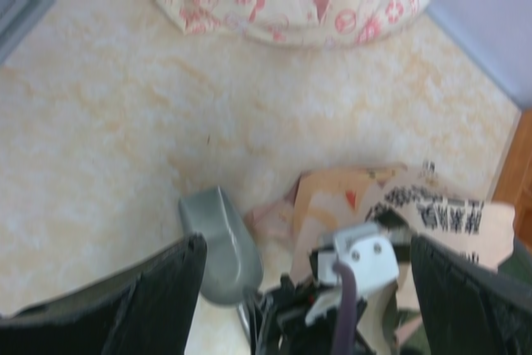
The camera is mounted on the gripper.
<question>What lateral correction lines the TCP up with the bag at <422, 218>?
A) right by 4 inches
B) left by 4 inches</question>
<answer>A</answer>
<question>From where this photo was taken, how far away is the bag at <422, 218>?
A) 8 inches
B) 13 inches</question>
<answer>B</answer>
